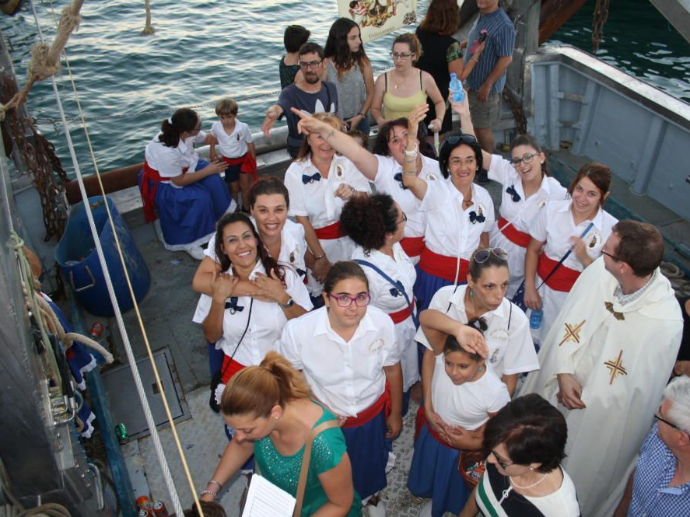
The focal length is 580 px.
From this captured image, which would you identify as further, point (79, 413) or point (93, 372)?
point (93, 372)

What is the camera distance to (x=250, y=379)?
7.60 feet

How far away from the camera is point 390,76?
5182 millimetres

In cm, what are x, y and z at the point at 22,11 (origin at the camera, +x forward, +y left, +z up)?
(1376, 749, 574)

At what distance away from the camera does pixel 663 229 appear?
5.37 metres

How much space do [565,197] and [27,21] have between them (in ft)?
44.6

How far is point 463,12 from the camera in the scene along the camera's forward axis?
7.40 metres

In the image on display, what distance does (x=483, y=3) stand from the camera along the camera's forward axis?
5.61m

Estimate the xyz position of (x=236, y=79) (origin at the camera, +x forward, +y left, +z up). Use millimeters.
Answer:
(11217, 2063, 3419)

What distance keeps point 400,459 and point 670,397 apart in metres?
1.96

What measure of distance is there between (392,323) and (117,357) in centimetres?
255

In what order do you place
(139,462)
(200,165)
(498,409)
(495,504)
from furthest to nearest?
(200,165)
(139,462)
(498,409)
(495,504)

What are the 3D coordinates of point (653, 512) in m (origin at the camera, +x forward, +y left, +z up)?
(2.48, -1.33, -1.10)

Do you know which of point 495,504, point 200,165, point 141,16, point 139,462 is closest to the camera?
point 495,504

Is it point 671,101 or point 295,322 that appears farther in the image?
point 671,101

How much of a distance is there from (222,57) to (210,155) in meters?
7.07

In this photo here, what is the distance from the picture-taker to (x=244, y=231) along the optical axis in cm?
318

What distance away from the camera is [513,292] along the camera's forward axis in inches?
173

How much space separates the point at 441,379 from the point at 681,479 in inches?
44.3

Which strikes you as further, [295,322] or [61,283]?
[61,283]

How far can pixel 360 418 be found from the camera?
10.2ft

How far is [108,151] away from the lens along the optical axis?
29.2ft

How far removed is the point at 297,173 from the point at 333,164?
10.6 inches
